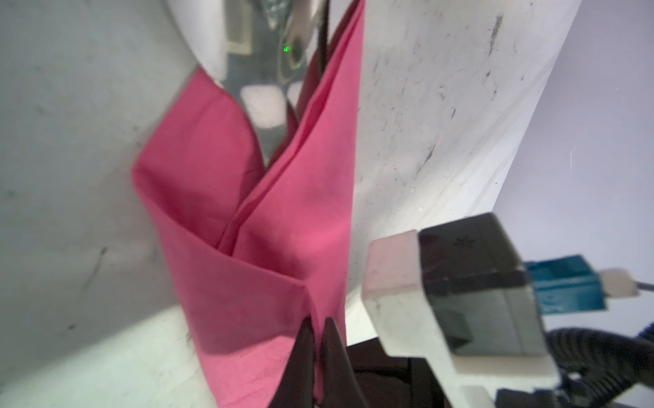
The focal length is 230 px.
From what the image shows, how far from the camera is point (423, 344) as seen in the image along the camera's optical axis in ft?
0.239

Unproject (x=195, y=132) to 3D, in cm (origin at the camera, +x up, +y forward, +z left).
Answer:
(1.8, 6.6, 3.6)

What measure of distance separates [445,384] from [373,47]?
5.00 inches

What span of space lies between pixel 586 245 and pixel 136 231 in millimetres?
734

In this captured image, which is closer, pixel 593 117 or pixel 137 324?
pixel 137 324

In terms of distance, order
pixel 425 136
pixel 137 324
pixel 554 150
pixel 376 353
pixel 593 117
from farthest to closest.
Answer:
1. pixel 554 150
2. pixel 593 117
3. pixel 425 136
4. pixel 376 353
5. pixel 137 324

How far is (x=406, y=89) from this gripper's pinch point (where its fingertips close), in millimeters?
131

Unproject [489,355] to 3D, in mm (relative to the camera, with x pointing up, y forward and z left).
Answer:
(-43, 68, -50)

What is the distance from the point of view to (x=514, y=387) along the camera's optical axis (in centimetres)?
6.6

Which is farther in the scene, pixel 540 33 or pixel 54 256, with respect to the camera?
pixel 540 33

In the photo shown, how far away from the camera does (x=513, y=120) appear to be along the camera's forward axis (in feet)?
1.141

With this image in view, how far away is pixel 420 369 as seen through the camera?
0.113 m

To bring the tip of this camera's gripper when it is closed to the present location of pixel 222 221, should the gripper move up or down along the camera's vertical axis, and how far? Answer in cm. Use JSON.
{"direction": "up", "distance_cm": 4.4}

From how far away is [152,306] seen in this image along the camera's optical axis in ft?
0.270

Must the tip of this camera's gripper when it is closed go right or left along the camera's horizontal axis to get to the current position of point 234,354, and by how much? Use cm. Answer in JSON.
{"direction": "left", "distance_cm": 4.1}

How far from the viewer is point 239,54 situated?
61 mm

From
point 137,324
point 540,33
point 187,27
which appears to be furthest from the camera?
point 540,33

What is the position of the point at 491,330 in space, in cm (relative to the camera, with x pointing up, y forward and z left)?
(-3.4, 6.4, -4.8)

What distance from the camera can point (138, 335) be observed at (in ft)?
0.271

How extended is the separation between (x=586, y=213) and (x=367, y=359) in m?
0.613

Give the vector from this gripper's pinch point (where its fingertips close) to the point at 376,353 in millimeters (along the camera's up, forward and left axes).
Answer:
(-28, 32, -31)

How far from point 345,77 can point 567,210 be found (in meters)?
0.644

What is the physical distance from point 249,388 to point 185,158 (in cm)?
12.8

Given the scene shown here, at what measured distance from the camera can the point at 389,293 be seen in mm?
71

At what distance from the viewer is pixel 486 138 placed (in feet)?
0.925

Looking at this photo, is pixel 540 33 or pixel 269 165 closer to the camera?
pixel 269 165

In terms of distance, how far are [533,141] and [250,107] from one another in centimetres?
63.2
